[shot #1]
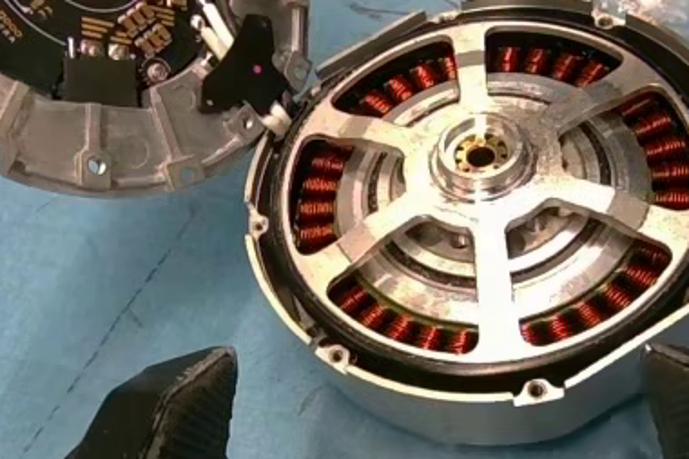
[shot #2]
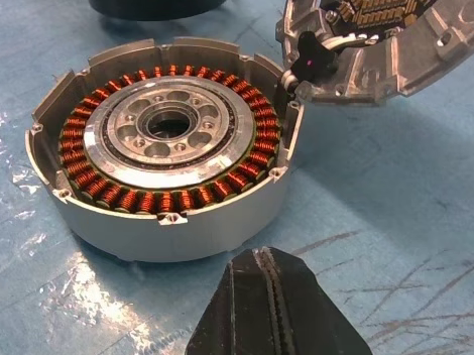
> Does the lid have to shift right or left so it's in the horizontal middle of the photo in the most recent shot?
Left
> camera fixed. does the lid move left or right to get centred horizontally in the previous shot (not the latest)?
Right
